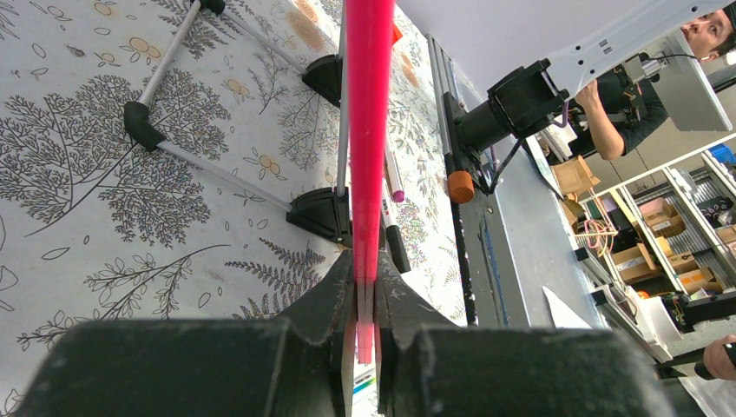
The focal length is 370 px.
In the photo, the marker at pixel 394,239 is found to the right of the gripper.
The distance between the lens and the marker at pixel 394,239 is 0.307 m.
The Euclidean distance from the gripper fingertips to the pink strip is 0.101 m.
